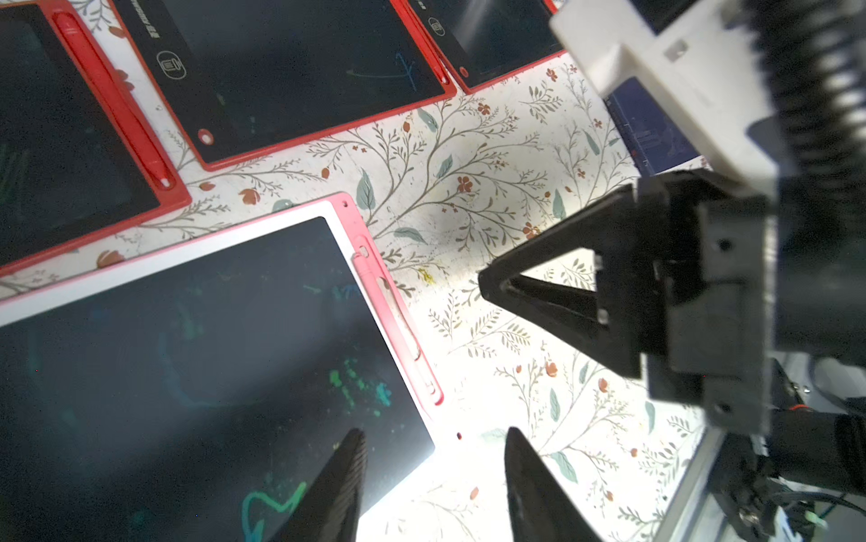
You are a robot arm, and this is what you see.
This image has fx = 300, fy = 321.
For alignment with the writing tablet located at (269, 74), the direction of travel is left.
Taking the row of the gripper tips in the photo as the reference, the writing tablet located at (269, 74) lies above it.
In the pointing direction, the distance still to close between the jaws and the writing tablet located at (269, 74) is 19.4 centimeters.
